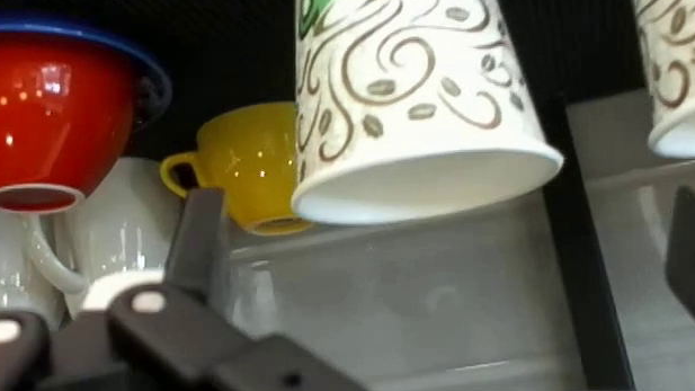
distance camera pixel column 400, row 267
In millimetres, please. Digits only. 558
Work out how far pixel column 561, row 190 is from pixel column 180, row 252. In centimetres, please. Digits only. 42.1
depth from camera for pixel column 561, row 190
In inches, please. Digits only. 20.5
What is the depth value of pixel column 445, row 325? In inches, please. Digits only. 21.4
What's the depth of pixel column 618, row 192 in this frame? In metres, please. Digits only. 0.529
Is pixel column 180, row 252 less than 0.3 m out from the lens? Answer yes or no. yes
